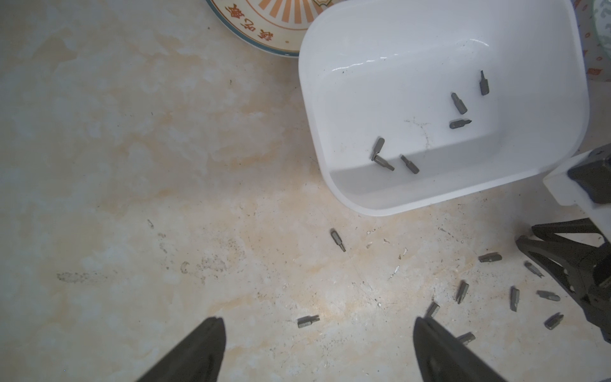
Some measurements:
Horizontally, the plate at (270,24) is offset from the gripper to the left.
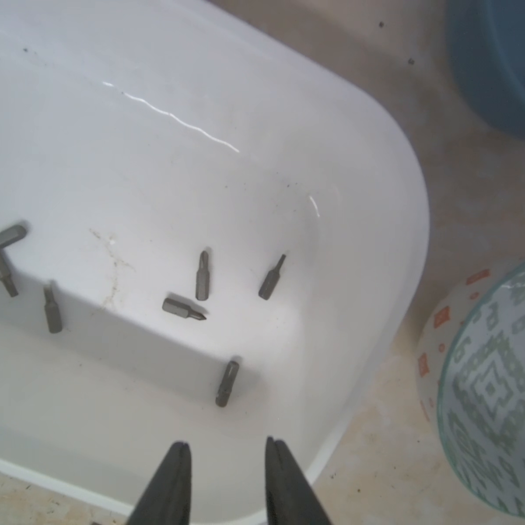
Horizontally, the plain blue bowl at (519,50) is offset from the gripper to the right.
